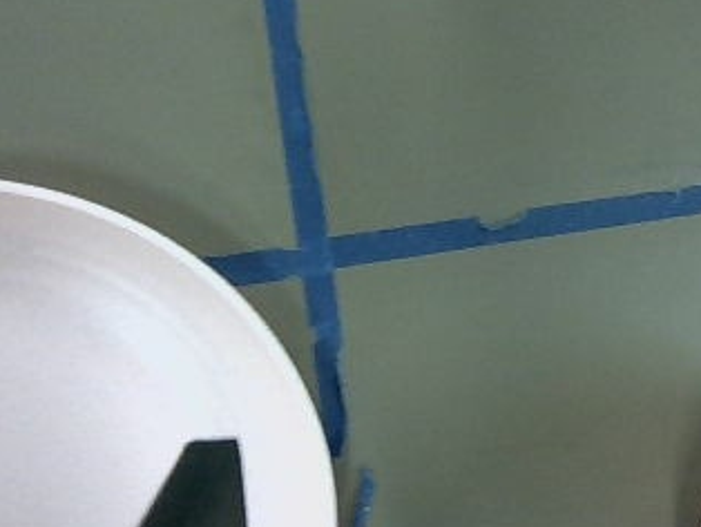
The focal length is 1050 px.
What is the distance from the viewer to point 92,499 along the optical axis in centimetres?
31.5

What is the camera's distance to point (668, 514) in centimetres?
35.8

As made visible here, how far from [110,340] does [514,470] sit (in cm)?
13.5

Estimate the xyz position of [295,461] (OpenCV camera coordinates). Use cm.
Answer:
(-1.5, 5.6, 30.6)

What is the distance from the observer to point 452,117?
33.1 cm

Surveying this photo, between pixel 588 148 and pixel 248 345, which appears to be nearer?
pixel 248 345

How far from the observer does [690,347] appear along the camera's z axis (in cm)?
35.4

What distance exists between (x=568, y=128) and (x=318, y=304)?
0.100 meters

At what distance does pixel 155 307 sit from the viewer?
30.6 centimetres

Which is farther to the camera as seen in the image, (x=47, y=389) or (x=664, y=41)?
(x=664, y=41)

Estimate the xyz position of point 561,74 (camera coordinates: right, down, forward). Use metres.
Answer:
(0.069, -0.062, 0.336)

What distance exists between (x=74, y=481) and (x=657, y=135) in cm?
21.3

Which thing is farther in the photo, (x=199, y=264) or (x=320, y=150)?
(x=320, y=150)

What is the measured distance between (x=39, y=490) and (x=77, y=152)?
96mm

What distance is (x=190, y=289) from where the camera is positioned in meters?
0.296

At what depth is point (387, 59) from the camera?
0.325m

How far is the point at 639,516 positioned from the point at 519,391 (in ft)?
0.211

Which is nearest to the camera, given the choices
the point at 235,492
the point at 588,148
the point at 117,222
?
the point at 235,492

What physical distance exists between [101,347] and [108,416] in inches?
0.80

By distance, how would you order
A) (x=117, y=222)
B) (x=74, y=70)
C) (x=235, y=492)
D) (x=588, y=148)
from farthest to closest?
(x=588, y=148), (x=74, y=70), (x=117, y=222), (x=235, y=492)

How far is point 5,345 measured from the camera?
0.306 metres

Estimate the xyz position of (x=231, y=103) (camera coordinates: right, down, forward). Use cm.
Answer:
(-3.5, -4.8, 31.7)

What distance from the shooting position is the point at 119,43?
1.015 feet
